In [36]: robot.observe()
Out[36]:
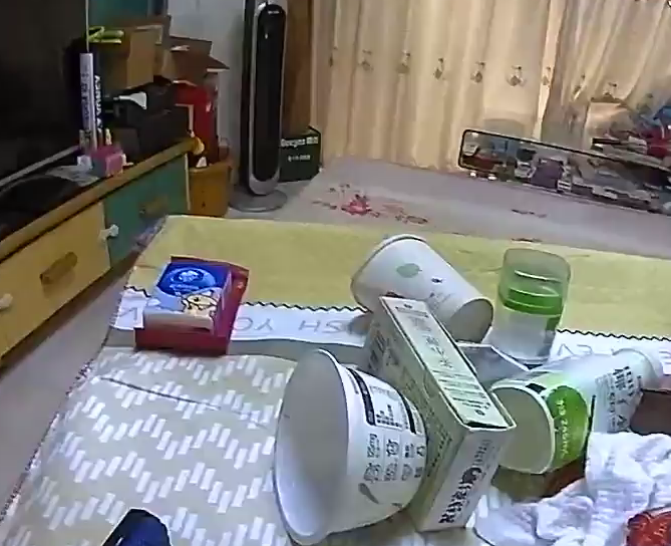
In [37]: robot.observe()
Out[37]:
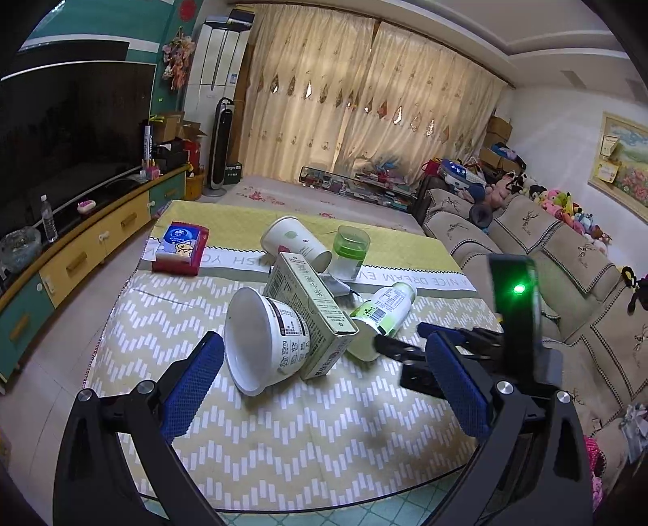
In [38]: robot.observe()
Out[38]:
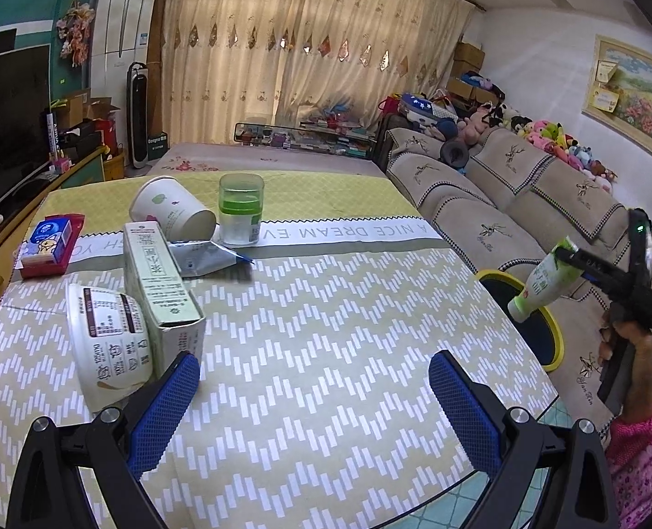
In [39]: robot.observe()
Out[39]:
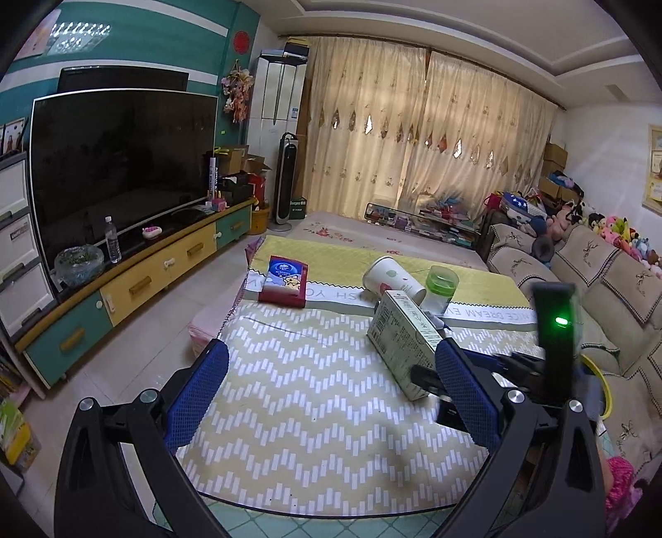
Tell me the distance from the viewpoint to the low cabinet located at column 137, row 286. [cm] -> 108.6
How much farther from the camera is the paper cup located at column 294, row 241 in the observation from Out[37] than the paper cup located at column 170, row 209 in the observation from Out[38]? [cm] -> 8.7
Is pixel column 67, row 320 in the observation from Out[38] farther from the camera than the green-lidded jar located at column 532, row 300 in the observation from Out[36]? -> no
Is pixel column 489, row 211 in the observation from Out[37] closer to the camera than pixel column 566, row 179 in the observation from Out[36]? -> yes
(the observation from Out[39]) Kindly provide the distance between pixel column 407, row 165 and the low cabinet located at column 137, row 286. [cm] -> 281.3
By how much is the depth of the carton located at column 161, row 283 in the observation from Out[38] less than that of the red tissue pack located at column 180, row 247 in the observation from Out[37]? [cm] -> 14.8
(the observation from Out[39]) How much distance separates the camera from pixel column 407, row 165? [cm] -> 265.2
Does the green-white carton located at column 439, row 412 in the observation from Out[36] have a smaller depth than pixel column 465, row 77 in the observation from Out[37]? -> yes
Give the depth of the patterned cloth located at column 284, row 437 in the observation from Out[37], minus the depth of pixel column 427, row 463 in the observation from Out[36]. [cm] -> -11.4
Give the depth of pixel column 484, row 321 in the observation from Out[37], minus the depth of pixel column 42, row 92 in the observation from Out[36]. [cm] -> -143.8
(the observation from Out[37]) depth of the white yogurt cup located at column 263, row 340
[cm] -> 18.5
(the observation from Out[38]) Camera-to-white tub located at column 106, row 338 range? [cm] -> 12.1
